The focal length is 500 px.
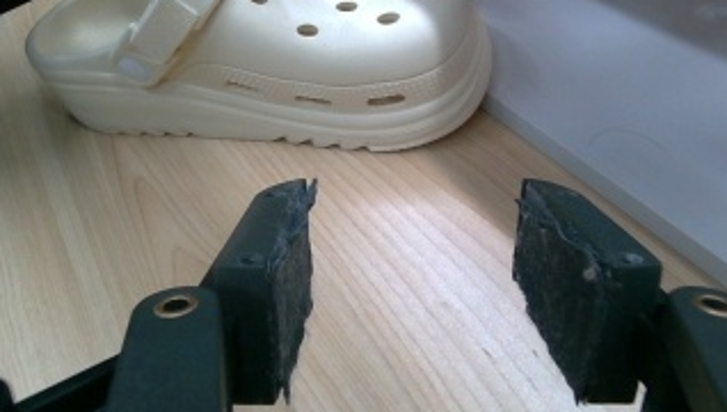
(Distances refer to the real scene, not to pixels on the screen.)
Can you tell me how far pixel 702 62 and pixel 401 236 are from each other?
176 millimetres

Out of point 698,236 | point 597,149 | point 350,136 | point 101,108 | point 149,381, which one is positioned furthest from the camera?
point 101,108

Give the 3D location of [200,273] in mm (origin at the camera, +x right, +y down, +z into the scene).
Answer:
(-76, 31, 233)

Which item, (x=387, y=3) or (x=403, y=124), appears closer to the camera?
(x=387, y=3)

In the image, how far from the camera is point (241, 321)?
0.07 metres

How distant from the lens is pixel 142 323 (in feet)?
0.21

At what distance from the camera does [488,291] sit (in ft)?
0.67

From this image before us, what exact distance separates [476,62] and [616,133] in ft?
0.24

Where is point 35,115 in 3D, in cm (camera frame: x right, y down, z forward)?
(-21.4, -5.9, 32.4)

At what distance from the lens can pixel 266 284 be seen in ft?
0.22

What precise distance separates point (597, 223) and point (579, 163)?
153 mm

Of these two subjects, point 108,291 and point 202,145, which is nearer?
point 108,291

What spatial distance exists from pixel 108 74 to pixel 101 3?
0.176 ft

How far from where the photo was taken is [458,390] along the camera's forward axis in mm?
184

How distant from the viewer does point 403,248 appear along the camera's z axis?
222 mm

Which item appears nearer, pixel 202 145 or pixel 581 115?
pixel 581 115

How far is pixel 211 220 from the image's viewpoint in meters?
0.25

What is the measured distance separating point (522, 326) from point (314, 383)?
0.276 feet

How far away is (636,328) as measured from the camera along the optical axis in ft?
0.25

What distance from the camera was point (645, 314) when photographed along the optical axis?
74 mm

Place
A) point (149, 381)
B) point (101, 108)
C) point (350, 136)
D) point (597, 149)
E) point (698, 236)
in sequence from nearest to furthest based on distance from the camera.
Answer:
point (149, 381) < point (698, 236) < point (597, 149) < point (350, 136) < point (101, 108)

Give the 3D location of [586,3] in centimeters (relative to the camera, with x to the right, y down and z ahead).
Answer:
(13.0, -11.8, 28.3)

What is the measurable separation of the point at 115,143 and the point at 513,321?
244 millimetres
